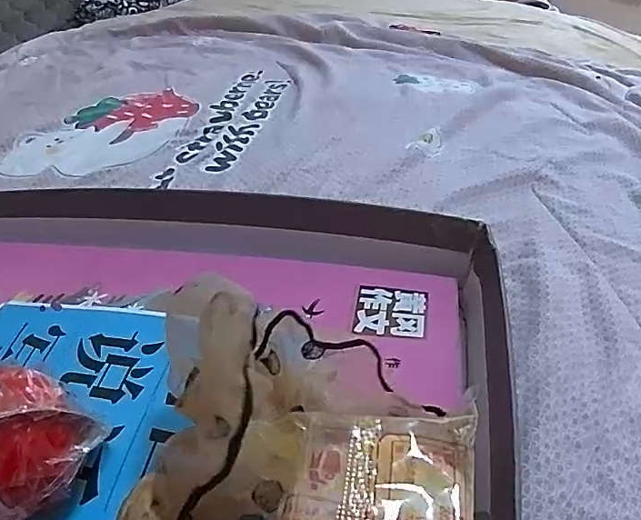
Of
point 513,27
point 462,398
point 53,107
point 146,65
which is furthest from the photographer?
point 513,27

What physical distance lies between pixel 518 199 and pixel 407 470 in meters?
0.266

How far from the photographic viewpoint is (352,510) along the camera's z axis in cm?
9.7

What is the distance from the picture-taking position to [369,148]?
386 mm

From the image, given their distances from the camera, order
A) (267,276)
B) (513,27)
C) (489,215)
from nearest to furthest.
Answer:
1. (267,276)
2. (489,215)
3. (513,27)

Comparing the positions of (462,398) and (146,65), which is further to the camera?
(146,65)

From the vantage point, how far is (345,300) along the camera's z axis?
0.249 m

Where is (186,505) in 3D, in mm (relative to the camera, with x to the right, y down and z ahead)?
(-34, 59, 125)

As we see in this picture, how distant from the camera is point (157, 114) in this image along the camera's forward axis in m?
0.443

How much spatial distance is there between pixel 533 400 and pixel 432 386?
4.1cm

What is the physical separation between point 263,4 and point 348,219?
2.939 ft

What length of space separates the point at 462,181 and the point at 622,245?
0.108 metres

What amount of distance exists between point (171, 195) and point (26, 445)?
16.4cm

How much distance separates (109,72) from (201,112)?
0.189m

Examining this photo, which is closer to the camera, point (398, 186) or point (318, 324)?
point (318, 324)

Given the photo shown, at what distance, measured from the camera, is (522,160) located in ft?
1.240

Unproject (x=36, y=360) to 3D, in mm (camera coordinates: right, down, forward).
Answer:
(-125, 38, 220)

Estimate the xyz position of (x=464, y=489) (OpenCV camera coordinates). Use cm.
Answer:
(2.8, 4.4, 10.0)

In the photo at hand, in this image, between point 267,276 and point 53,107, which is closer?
point 267,276

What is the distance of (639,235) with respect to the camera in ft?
1.005

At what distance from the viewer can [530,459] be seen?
18.0cm

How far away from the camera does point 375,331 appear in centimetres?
23.2

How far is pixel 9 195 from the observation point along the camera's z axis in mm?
293
